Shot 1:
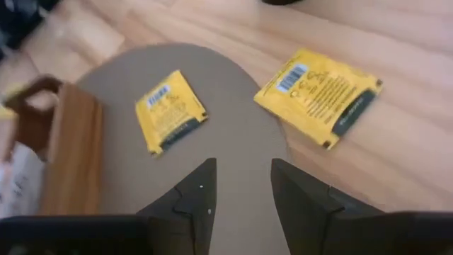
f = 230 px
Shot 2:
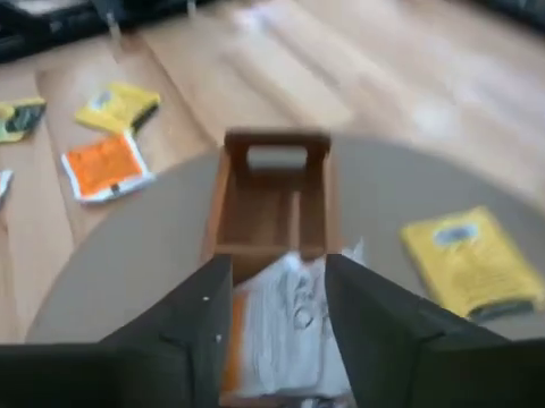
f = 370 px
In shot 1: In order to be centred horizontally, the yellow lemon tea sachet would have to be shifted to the left.
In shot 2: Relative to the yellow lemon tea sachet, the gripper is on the right.
